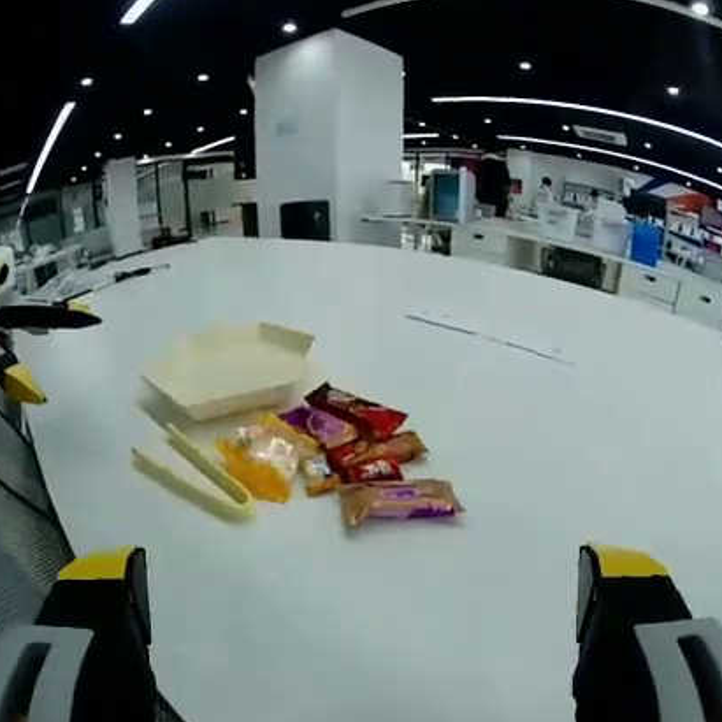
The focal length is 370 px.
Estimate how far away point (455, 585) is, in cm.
20.9
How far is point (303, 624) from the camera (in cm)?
18.7
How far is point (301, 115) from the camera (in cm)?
257.5
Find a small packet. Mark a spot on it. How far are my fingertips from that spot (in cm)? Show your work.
Where the fingertips would meet: at (394, 543), depth ≈ 12.8 cm
Small packet: at (397, 499), depth ≈ 25.4 cm
Forward = object depth − fingertip depth = 25.4 − 12.8 = 12.6 cm
Right of the fingertips ≈ 1.3 cm
Down from the fingertips ≈ 2.1 cm
Distance = √(forward² + right² + down²) = √(12.6² + 1.3² + 2.1²) = 12.8 cm
